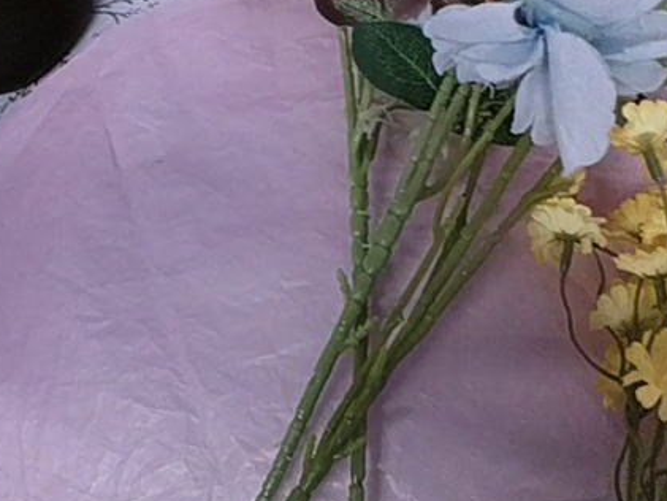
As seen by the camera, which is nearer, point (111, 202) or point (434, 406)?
point (434, 406)

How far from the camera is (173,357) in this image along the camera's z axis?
0.183m

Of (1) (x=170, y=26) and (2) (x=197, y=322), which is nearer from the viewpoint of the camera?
(2) (x=197, y=322)

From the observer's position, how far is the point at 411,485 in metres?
0.149

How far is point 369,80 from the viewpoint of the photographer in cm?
17.0

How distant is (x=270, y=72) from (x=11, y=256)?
0.144 m

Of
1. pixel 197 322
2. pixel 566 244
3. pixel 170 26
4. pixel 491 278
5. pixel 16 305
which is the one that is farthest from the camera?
pixel 170 26

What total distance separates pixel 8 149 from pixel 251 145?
137mm

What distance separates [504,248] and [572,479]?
2.94 inches

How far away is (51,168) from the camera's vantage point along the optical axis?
0.224m

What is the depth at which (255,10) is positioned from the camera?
0.228 m

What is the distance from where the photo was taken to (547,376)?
0.150 metres

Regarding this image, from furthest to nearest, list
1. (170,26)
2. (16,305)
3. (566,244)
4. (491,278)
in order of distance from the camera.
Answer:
(170,26), (16,305), (491,278), (566,244)

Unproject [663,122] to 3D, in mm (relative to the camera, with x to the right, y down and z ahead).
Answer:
(83, -33, 117)

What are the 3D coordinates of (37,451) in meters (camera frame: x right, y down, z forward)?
(-0.120, 0.080, 0.184)

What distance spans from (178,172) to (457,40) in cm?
12.2

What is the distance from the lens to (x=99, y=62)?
0.235m

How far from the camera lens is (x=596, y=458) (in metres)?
0.138

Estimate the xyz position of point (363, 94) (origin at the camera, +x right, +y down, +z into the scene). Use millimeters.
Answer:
(10, -51, 172)

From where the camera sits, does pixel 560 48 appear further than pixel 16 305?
No

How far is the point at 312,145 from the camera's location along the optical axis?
7.79 inches

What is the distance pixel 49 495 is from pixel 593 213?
8.89 inches

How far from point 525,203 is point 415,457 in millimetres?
81
